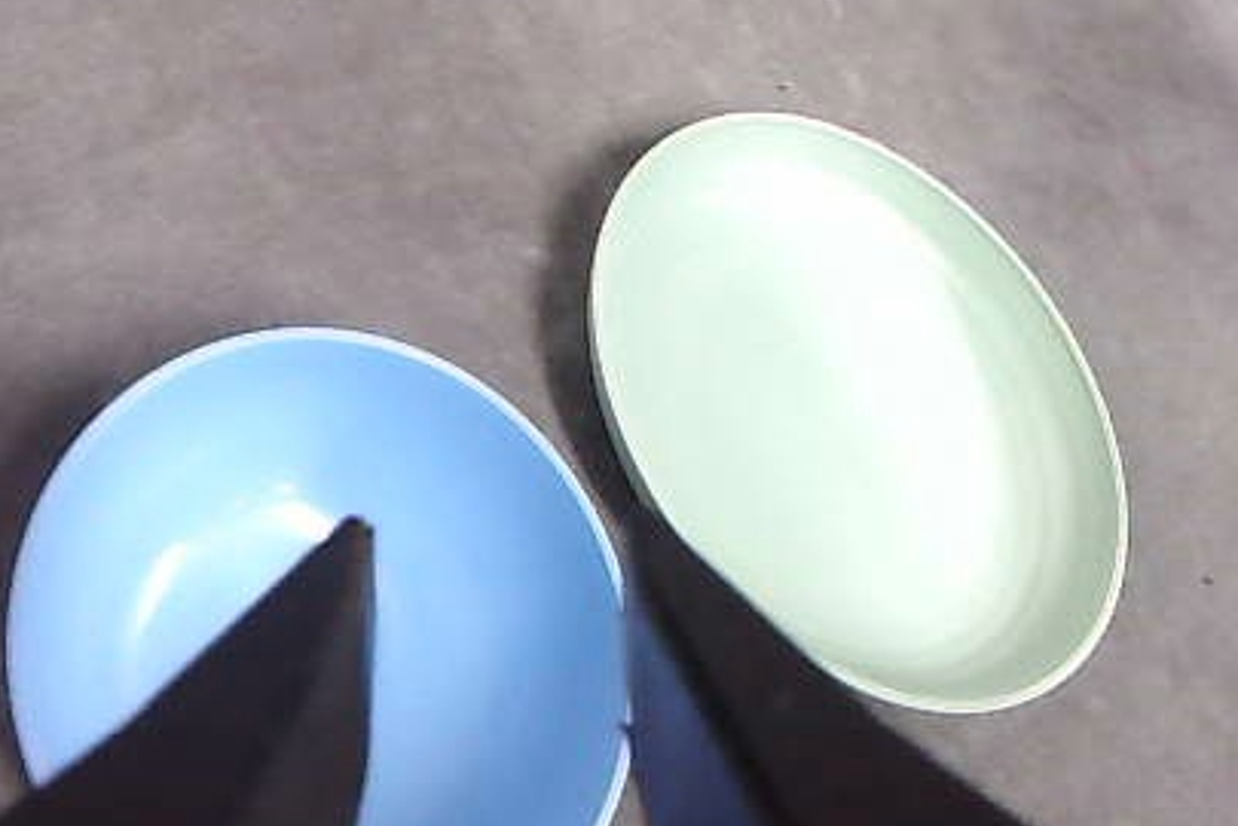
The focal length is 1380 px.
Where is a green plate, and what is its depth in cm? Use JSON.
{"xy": [851, 396], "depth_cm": 45.2}
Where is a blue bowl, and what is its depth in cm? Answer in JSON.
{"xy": [224, 463], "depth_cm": 33.0}
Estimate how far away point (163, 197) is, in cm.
38.5
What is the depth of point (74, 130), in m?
0.383
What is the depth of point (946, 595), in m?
0.431
